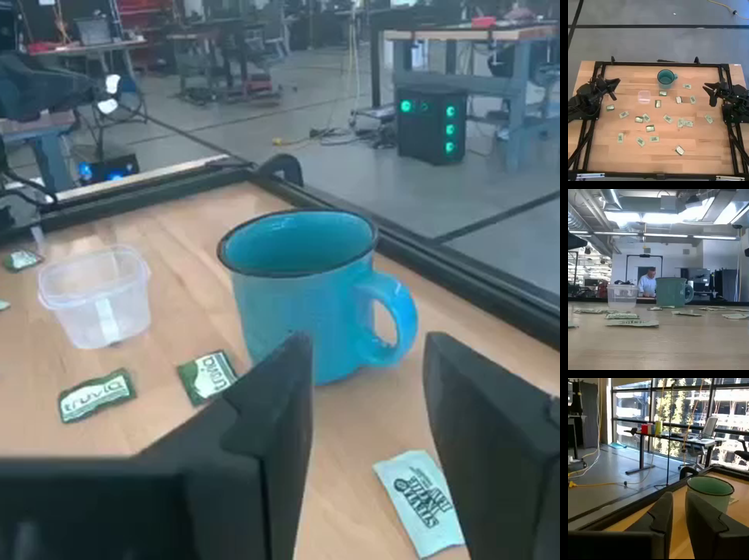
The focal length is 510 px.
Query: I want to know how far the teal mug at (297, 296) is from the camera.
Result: Somewhere near 0.322 metres.
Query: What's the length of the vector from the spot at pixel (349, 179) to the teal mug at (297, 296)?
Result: They're about 3.222 metres apart.
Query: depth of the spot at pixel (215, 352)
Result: It's 0.411 metres away.
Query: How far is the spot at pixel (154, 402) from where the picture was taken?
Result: 0.367 metres or so.
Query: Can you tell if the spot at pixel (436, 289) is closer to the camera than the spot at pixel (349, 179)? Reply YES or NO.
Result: YES
